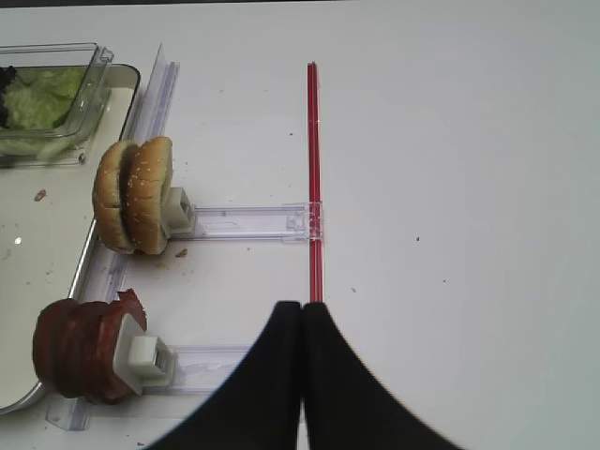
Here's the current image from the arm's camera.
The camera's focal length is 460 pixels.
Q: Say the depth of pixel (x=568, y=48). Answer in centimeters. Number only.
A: 51.7
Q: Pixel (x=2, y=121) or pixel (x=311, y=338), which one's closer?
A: pixel (x=311, y=338)
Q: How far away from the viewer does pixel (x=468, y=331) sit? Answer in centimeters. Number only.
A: 33.7
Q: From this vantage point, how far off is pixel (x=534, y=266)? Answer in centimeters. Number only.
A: 36.7
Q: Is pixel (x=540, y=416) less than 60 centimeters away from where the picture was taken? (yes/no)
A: yes
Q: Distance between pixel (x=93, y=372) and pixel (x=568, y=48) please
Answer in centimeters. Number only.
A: 56.1
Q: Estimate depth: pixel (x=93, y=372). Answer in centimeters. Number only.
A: 26.7
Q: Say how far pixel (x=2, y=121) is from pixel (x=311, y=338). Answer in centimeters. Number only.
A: 45.2
